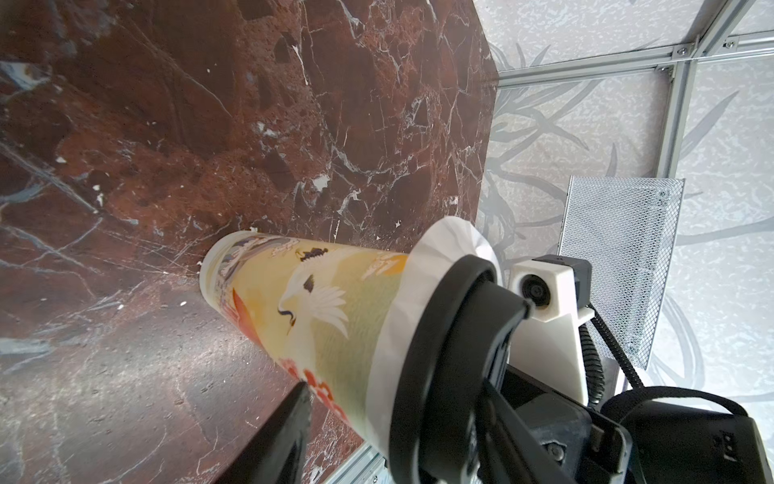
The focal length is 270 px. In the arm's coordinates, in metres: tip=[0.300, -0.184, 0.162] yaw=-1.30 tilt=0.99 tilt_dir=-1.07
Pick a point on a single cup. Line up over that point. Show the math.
Single cup: at (319, 309)
Spot straight below the gripper: (238, 312)
Offset right in the picture ~ -0.003 m
Offset up in the picture ~ 0.024 m
Picture right, in the arm's axes = (cos(yaw), sin(yaw)) = (cos(-1.30), sin(-1.30)) = (0.267, -0.964)
Picture up, in the arm's axes = (-sin(yaw), cos(yaw)) = (0.964, 0.267)
Move = offset right * picture right + offset up * picture up = -0.003 * (0.267, -0.964) + 0.024 * (0.964, 0.267) = (0.022, 0.009) m
Goal = tip + move = (0.300, -0.184) + (0.022, 0.009) = (0.322, -0.175) m
Length of the move = sqrt(0.022**2 + 0.009**2) = 0.024 m
Lined up already (within 0.02 m)? 0.024 >= 0.02, so no
